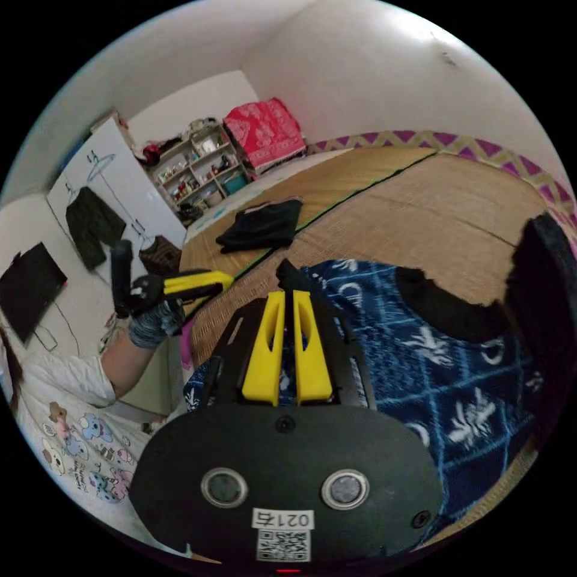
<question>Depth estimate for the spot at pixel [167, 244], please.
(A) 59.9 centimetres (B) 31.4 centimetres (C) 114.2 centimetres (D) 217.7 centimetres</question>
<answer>(D)</answer>
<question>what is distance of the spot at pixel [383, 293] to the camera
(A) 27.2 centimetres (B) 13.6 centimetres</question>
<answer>(A)</answer>
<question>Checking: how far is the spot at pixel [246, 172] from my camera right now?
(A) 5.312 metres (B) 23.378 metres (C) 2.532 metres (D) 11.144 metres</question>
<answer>(C)</answer>
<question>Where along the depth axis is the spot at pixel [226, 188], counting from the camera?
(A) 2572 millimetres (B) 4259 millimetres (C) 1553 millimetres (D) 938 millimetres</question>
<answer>(A)</answer>
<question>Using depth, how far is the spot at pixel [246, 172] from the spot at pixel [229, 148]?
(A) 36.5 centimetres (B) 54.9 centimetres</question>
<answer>(B)</answer>
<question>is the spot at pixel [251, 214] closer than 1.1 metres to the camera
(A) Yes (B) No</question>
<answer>(A)</answer>
